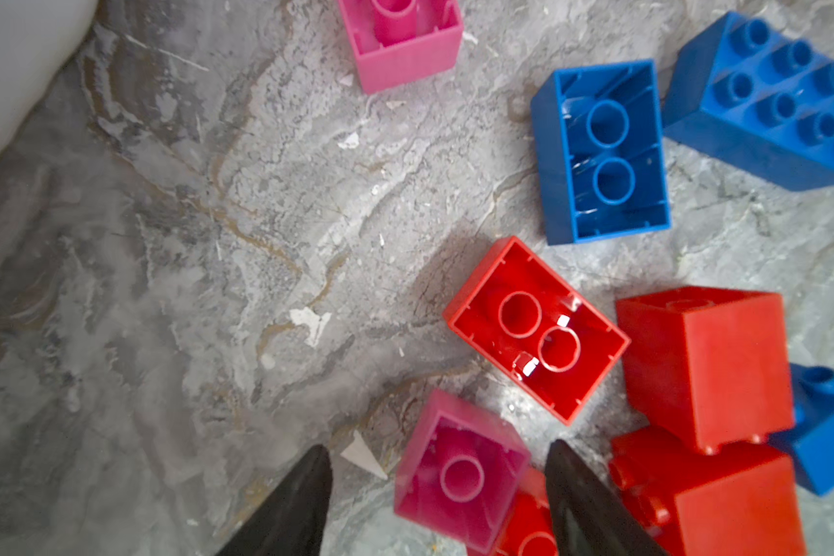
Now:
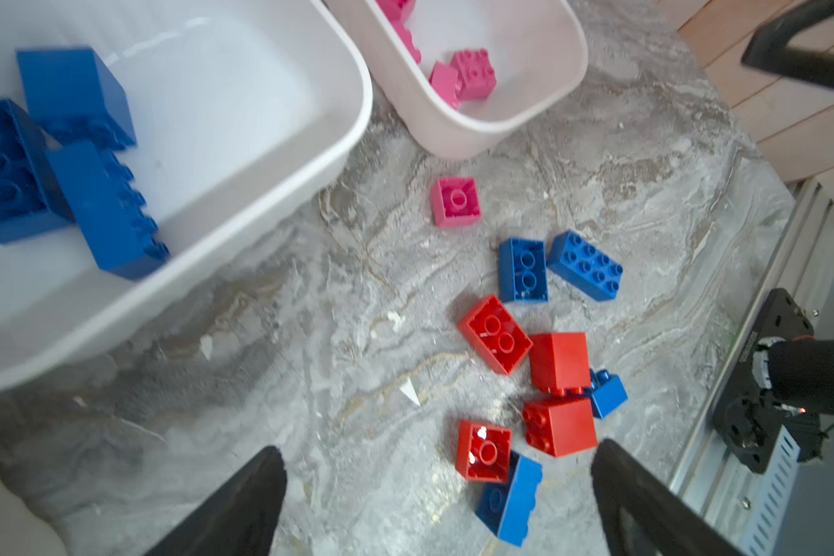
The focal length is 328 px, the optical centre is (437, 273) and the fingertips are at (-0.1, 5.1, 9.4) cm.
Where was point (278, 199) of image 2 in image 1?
out of view
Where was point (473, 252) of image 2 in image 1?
[469, 134]
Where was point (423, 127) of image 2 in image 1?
out of view
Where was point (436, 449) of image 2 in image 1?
[431, 548]
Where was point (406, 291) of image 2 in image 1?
[323, 258]
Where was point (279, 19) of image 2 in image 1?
out of view
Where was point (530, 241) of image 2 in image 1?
[612, 73]
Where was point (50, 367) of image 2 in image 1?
out of view
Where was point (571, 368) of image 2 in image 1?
[737, 394]
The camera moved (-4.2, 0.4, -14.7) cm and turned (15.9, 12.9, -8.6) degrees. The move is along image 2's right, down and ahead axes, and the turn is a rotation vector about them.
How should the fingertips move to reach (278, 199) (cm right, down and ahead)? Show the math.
Match in image 1: out of view, so can't triangulate
Depth by eye ≈ 16.7 cm
Right of the camera ≈ -8.1 cm
Down from the camera ≈ -3.5 cm
From the fingertips = (right, down, depth) − fingertips = (-8.1, -3.5, 16.7) − (-0.1, 5.1, 9.4) = (-8.0, -8.6, 7.3) cm
Between the fingers? no
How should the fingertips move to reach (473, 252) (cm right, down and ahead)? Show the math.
Match in image 1: (469, 134)
Lens distortion: small
Corrected for the turn = (469, 134) rotated by (-15.9, -12.9, 8.6) degrees = (407, 233)
Shift in x = 407 − 473 = -66 px
Pixels from centre = 407 − 437 = -30 px
Depth = (focal length × move right − pixels from centre × move ahead) / shift = (328 × (-4.2) − (-30) × (-14.7)) / (-66) = (-1377.6 − 441) / (-66) = -1818.6 / (-66) = 27.6 cm
Right of the camera = (x − centre x) × depth / focal length = (473 − 437) × 27.6 / 328 = 3.0 cm
Down from the camera = (y − centre y) × depth / focal length = (252 − 273) × 27.6 / 328 = -1.8 cm
From the fingertips = (right, down, depth) − fingertips = (3.0, -1.8, 27.6) − (-0.1, 5.1, 9.4) = (3.1, -6.9, 18.2) cm
Between the fingers? no
